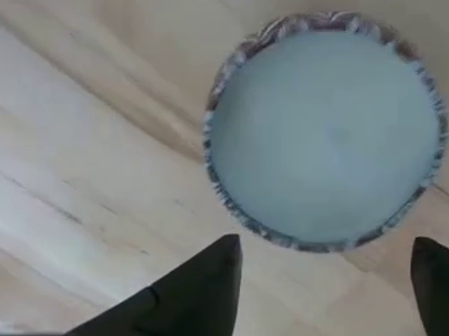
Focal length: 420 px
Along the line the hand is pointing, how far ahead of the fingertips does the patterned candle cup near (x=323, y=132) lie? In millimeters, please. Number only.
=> 12
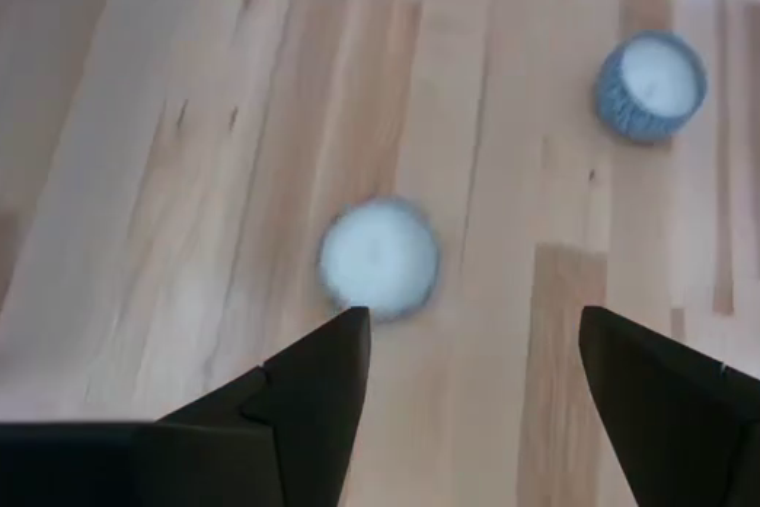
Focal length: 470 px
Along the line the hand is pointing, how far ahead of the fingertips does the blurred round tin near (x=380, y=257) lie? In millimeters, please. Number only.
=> 124
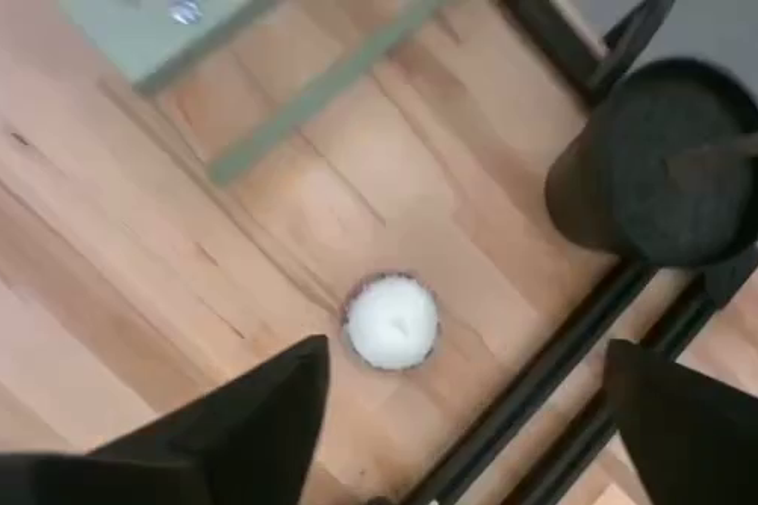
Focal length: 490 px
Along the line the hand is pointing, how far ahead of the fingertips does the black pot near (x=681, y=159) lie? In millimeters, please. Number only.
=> 159
